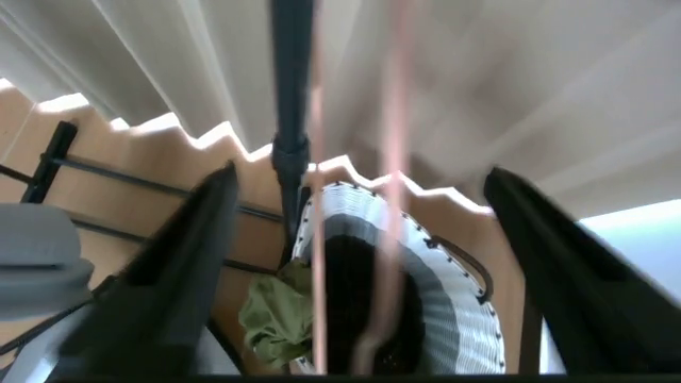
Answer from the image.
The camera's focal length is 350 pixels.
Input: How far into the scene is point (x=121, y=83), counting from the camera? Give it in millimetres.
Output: That's 790 millimetres.
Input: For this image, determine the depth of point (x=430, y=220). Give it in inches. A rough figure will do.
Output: Around 44 inches.
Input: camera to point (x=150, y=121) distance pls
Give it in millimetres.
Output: Roughly 979 millimetres.
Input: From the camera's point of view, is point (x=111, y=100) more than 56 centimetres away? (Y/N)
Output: Y
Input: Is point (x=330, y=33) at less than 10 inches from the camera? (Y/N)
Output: N
